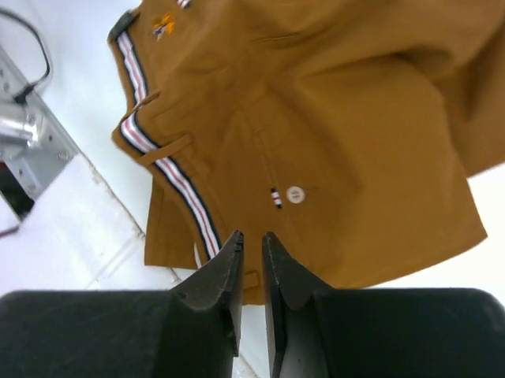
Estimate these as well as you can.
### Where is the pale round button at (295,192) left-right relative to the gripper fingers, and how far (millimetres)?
It's 36 millimetres right.

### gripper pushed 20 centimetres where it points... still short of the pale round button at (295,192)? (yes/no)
no

